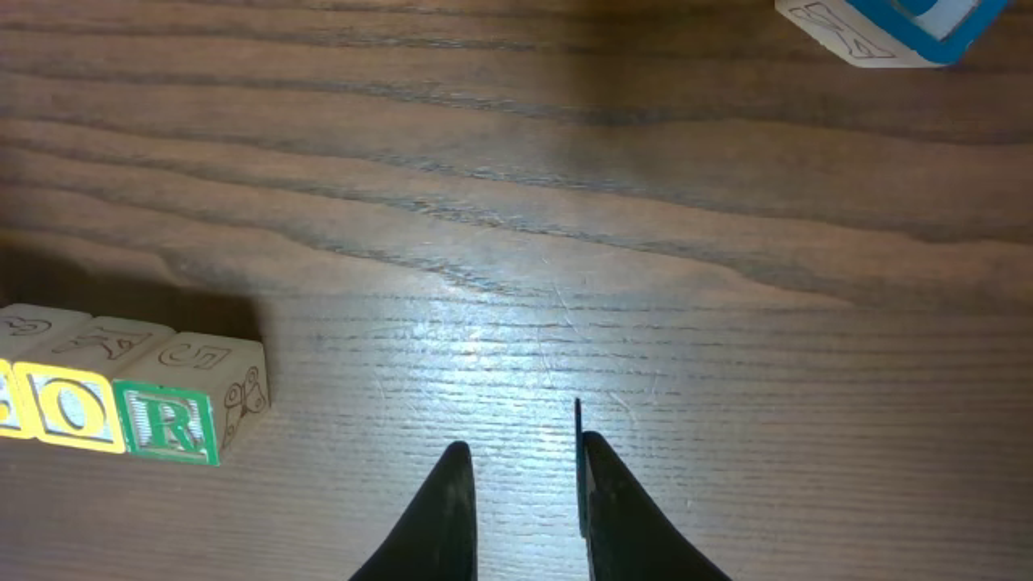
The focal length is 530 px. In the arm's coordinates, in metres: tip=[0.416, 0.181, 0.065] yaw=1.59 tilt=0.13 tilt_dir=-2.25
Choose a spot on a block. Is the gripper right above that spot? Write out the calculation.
Block: at (191, 392)
Spot straight below the gripper: (536, 322)
Error right in the image ~ -0.096 m
Error up in the image ~ -0.013 m
Image right, in the arm's axes = (cos(yaw), sin(yaw)) = (cos(1.59), sin(1.59)) = (-0.019, 1.000)
Image up, in the arm's axes = (-sin(yaw), cos(yaw)) = (-1.000, -0.019)
Move = error right * image right + error up * image up = -0.096 * (-0.019, 1.000) + (-0.013) * (-1.000, -0.019) = (0.015, -0.096) m
New position = tip + move = (0.416, 0.181) + (0.015, -0.096) = (0.431, 0.085) m
Length of the move = sqrt(0.015**2 + (-0.096)**2) = 0.097 m
Lined up (within 0.02 m)? 0.097 >= 0.02, so no
